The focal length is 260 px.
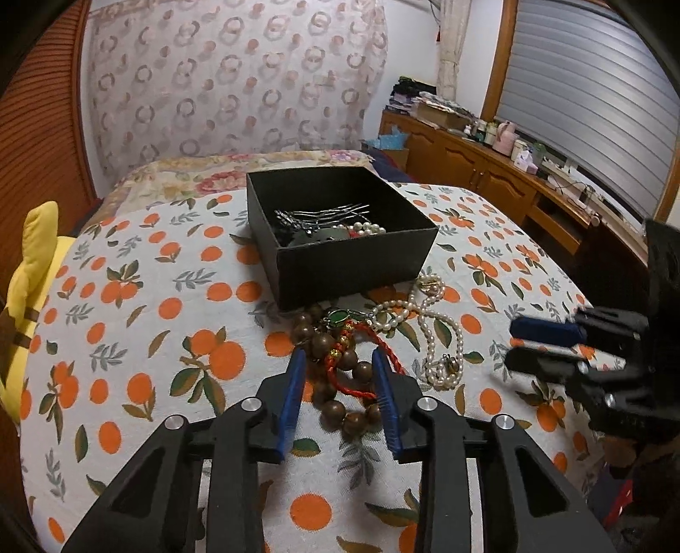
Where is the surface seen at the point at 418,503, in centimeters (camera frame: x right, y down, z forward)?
(4.4, 11.9, 10.4)

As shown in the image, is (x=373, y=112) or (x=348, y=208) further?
(x=373, y=112)

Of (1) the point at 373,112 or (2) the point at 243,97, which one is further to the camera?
(1) the point at 373,112

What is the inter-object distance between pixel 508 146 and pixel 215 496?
1.909 meters

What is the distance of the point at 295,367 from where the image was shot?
0.105 meters

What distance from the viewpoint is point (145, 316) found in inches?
6.27

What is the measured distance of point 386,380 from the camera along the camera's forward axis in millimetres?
96

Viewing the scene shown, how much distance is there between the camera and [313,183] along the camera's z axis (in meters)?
0.253

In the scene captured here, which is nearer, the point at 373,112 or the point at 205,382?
the point at 205,382

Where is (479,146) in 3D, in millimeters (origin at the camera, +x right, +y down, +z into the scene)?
(904, -932, 1335)

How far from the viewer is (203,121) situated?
142.0 cm

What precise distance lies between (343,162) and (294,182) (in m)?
1.129

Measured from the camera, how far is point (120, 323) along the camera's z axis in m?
0.149

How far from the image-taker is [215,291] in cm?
18.9

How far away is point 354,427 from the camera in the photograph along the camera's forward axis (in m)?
0.127

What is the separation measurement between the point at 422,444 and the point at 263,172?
242mm

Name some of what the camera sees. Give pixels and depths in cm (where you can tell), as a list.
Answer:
- pearl necklace [433, 335]
- wooden cabinet [488, 169]: 121.5 cm
- black box [352, 264]: 18.0 cm
- red cord [331, 366]
- wooden bead bracelet [334, 410]
- green pendant [337, 317]: 16.6 cm

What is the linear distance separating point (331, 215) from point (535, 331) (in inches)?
8.52
